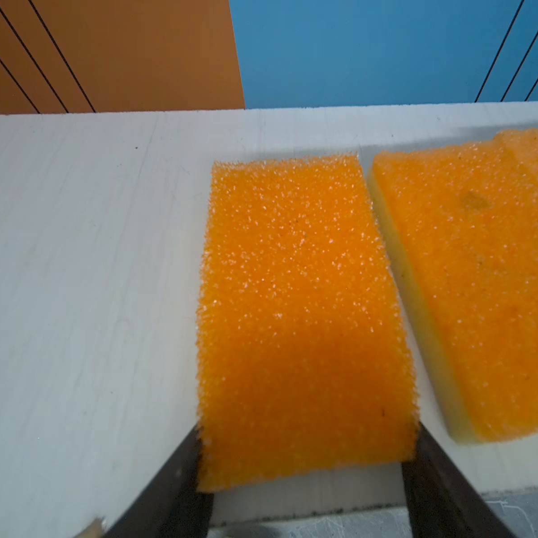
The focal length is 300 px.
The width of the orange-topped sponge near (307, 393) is 66 millimeters.
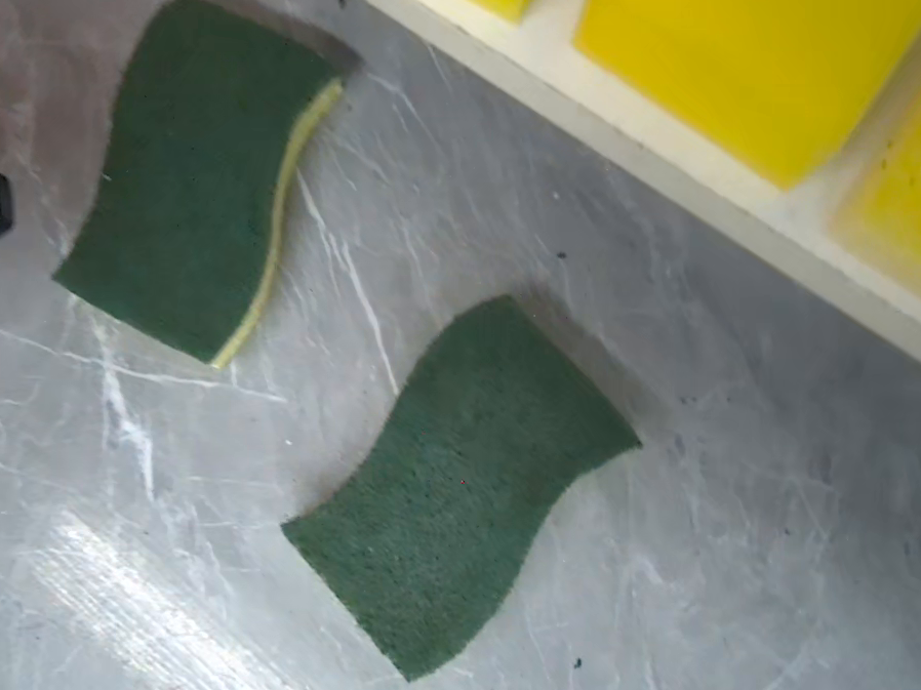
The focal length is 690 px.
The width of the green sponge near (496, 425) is 61 millimeters.
